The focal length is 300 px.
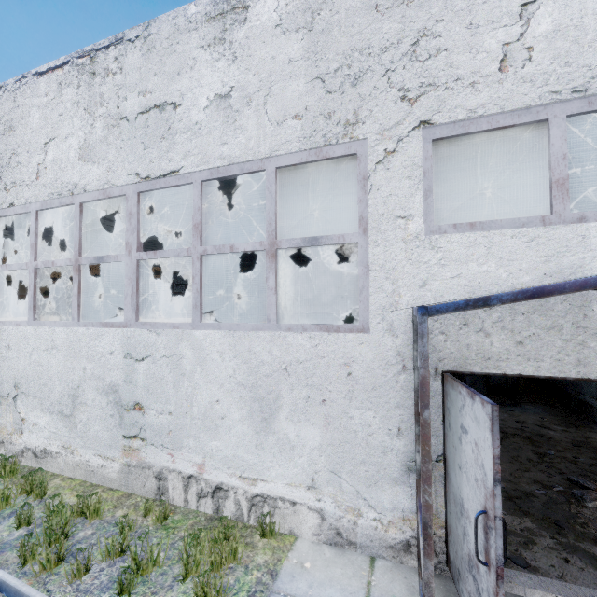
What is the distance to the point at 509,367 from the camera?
3227 mm

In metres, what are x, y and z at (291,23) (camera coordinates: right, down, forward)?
(-0.10, -3.90, 4.23)

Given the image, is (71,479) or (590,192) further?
(590,192)

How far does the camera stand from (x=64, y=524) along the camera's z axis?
154 inches

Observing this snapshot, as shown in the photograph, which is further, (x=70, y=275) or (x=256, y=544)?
(x=70, y=275)

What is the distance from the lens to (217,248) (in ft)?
15.0

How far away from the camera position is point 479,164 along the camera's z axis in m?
8.30

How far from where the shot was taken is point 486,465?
2375mm

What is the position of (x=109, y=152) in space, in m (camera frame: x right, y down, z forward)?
(-3.39, -2.62, 5.36)

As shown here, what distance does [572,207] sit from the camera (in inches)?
338

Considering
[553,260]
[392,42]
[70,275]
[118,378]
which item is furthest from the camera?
[70,275]

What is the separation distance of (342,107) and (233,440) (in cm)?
484

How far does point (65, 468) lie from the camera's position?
17.9ft

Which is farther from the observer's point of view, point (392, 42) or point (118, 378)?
point (118, 378)

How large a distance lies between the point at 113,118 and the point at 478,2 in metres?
5.73

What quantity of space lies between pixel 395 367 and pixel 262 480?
7.99 feet

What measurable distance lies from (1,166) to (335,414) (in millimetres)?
8535

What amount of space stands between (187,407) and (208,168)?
146 inches

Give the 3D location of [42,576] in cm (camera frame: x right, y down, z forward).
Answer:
(-290, 315, 338)

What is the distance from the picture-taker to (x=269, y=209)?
430cm

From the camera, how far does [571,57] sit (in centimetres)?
314

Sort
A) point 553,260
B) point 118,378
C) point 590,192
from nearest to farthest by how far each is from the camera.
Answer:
point 553,260 → point 118,378 → point 590,192

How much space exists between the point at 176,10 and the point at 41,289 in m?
49.9
